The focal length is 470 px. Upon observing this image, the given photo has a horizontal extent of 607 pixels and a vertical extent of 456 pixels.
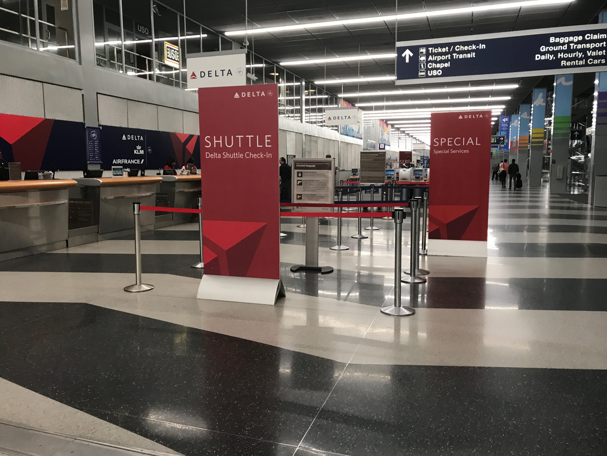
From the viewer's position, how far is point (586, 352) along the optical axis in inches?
133

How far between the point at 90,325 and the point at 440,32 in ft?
51.2

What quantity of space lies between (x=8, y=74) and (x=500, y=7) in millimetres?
12952

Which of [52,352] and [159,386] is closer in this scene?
[159,386]

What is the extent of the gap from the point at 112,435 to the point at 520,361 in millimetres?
2609

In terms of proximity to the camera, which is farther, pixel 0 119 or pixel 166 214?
pixel 166 214

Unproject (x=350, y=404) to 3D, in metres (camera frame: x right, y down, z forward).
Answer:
(0.26, 0.99, 2.63)

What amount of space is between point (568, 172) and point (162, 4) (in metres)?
21.8

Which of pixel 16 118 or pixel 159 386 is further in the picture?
pixel 16 118

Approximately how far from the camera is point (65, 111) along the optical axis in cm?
1122

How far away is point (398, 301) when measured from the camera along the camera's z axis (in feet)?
14.3

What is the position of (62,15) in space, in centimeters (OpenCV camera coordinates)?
(-582, -511, 1130)

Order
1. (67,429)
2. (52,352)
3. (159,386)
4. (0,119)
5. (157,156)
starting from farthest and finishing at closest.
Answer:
(157,156)
(0,119)
(52,352)
(159,386)
(67,429)

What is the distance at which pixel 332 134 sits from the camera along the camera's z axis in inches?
1250

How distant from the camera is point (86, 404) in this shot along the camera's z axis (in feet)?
8.75

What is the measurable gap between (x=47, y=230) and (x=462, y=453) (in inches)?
289

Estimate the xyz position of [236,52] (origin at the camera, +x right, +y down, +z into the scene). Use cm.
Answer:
(-142, -371, 995)

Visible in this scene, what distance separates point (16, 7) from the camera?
11.0 metres

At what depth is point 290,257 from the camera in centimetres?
718

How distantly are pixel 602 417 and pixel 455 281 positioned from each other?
3178 millimetres

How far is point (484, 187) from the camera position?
6875 millimetres

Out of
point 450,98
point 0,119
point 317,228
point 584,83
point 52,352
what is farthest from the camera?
point 450,98

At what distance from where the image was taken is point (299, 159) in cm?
595
